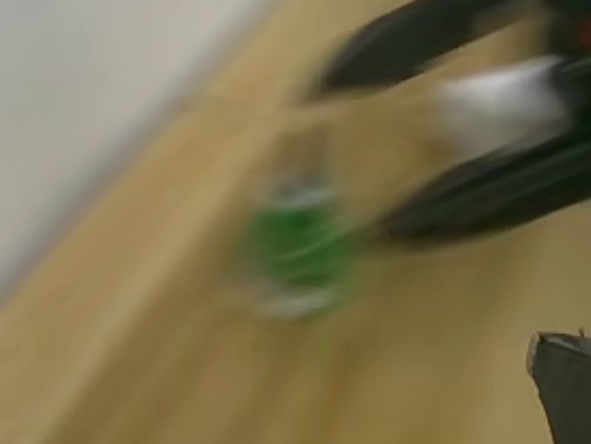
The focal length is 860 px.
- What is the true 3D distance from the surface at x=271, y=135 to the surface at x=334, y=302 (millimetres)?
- approximately 130mm
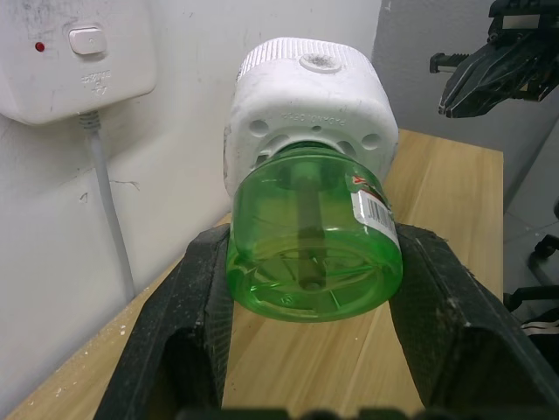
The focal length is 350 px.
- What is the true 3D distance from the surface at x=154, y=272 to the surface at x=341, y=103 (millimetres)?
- approximately 294mm
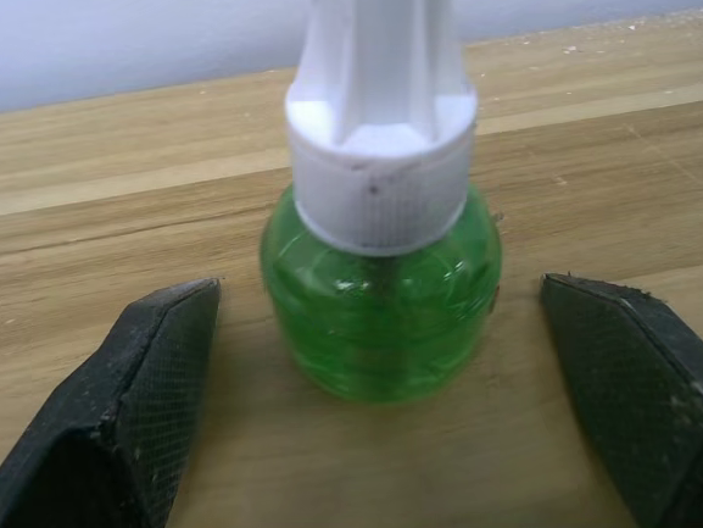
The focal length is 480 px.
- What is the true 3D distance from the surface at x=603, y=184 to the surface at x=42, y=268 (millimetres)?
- approximately 150mm
